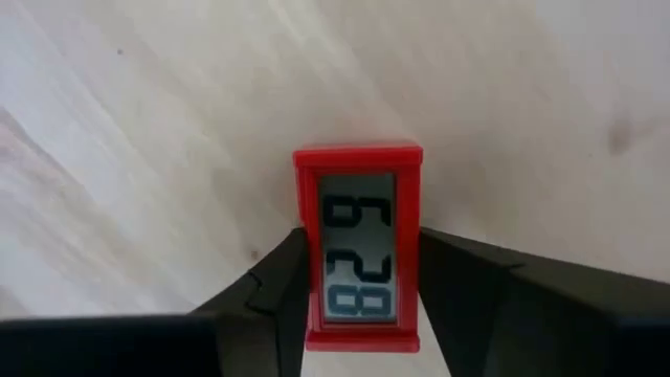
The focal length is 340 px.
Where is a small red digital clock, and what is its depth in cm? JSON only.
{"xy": [357, 179], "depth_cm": 9.4}
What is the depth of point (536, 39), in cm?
9.8
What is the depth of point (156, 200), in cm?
10.7
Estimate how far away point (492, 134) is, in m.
0.10
